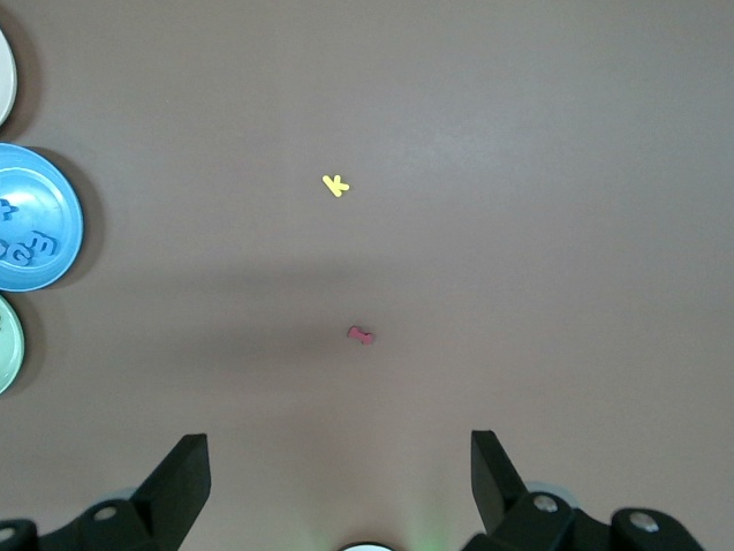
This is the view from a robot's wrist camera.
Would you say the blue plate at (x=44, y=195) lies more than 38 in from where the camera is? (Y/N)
N.

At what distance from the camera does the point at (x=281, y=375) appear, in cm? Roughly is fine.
65 cm.

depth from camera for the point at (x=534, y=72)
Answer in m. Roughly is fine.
0.57 m.

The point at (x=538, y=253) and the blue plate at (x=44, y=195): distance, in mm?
682 mm.

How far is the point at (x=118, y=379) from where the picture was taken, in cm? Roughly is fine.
66 cm.

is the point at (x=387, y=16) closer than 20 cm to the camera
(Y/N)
N.

